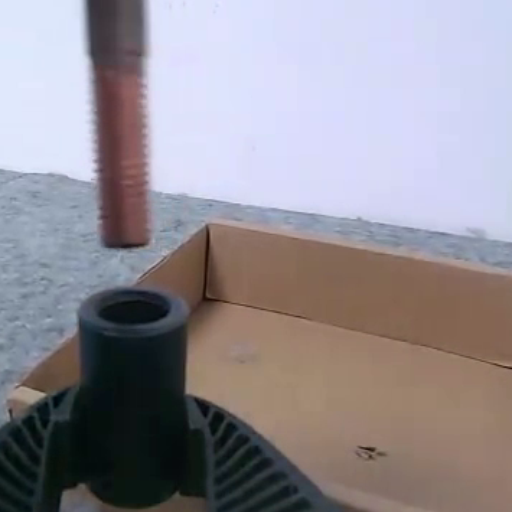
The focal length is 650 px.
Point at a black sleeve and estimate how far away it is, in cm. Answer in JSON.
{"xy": [131, 359], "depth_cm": 11.3}
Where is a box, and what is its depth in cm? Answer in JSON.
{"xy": [391, 302], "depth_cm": 30.7}
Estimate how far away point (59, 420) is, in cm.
11.5
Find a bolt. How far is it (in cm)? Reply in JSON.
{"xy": [116, 116], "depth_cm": 9.9}
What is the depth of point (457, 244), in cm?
46.0
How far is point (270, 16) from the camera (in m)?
0.47
